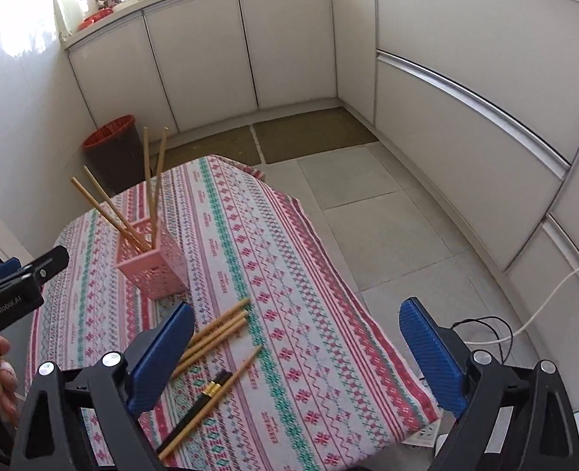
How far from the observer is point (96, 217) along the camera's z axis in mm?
519

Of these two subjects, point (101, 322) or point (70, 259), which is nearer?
point (101, 322)

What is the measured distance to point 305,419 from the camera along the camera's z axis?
243 mm

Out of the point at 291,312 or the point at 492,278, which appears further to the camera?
the point at 492,278

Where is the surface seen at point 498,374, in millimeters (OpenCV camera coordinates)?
(62, 42, 53)

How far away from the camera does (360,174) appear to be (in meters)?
0.903

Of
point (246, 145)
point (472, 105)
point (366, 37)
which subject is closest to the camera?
point (472, 105)

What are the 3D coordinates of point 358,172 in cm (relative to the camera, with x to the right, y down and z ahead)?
(24.4, -22.2, 90.8)

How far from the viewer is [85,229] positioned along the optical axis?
50.2 cm

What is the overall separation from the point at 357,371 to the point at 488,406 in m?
0.254

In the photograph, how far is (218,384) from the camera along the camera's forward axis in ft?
0.900

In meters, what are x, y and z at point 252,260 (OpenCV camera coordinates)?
(-0.056, 0.037, 0.395)

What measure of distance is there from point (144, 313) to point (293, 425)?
26.8 centimetres

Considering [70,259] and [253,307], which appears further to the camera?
[70,259]

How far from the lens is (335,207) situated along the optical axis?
2.656 feet

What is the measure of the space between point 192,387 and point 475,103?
729 mm

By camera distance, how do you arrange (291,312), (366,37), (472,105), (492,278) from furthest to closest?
1. (366,37)
2. (492,278)
3. (472,105)
4. (291,312)

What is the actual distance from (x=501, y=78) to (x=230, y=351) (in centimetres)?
66.1

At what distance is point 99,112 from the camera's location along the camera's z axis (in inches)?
36.15

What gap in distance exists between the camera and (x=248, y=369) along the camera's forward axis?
0.953 ft

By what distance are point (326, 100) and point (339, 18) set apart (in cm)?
44.6

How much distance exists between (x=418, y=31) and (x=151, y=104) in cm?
109.5

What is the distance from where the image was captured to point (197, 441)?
23.0cm
